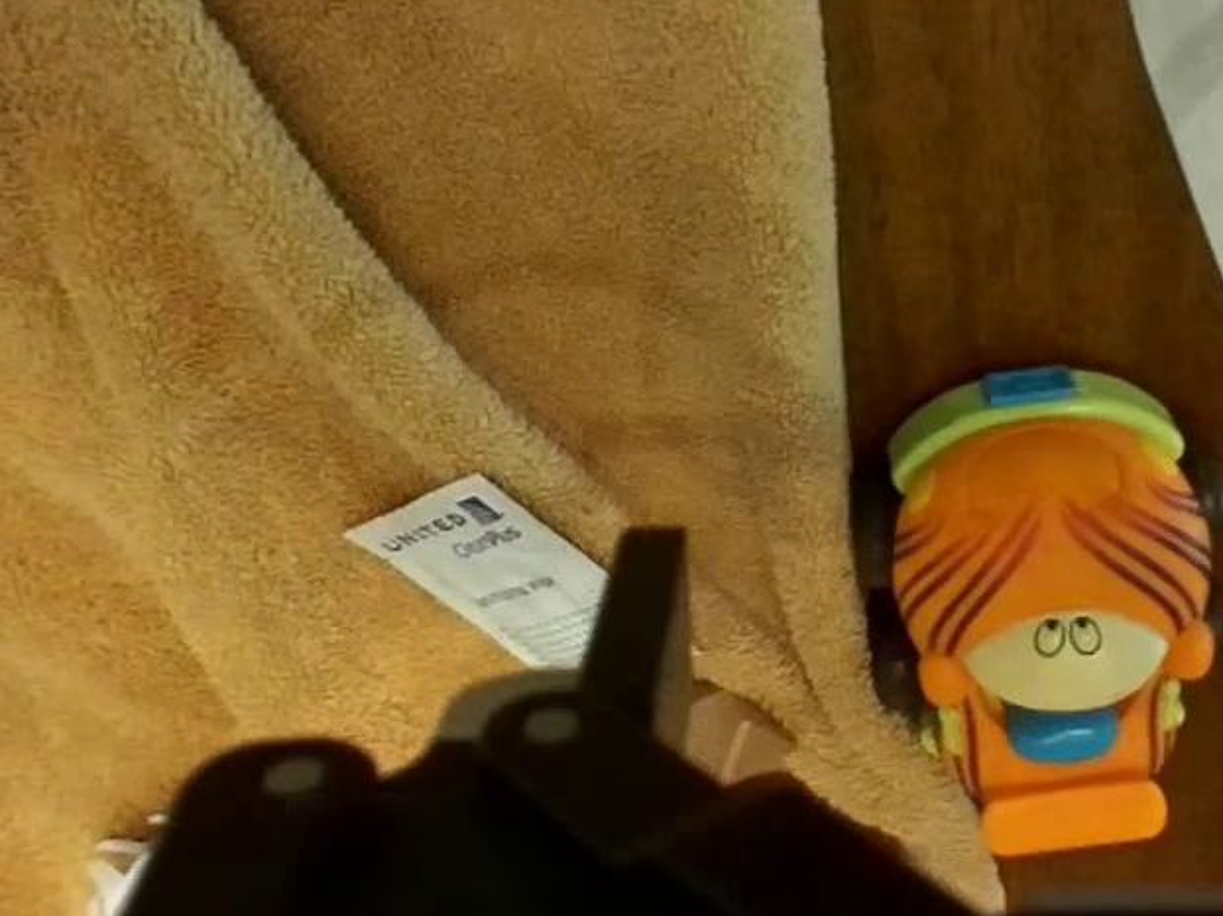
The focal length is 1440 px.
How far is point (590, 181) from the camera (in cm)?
33.9
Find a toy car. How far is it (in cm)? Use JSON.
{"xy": [1033, 525], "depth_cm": 33.4}
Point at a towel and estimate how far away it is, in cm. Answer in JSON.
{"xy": [185, 107], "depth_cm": 29.7}
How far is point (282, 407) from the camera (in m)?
0.34
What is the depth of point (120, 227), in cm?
31.2
